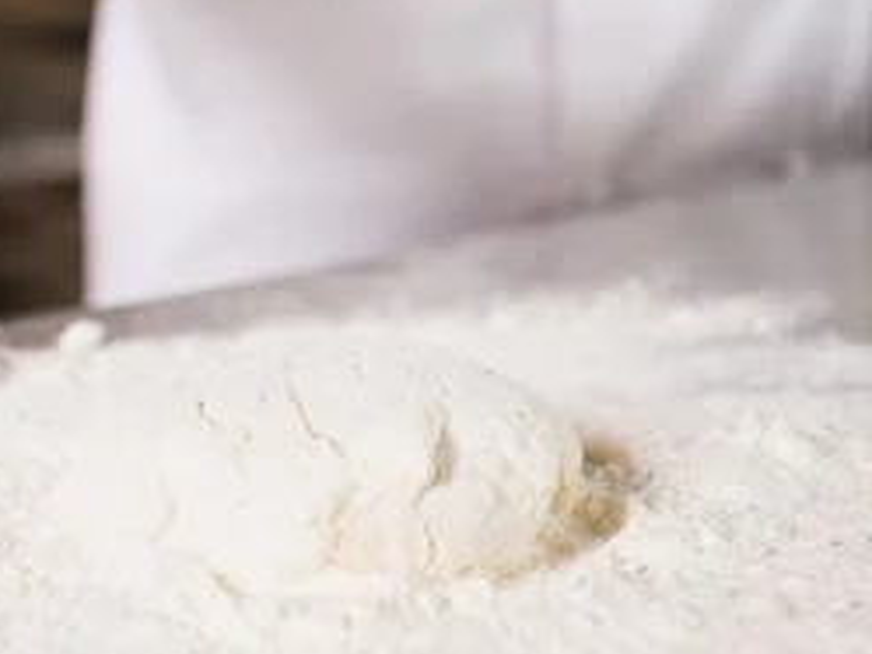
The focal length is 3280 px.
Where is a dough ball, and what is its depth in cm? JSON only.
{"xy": [337, 463], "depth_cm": 101.6}
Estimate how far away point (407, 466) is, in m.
1.008
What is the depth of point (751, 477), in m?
1.077
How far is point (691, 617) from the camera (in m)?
0.969
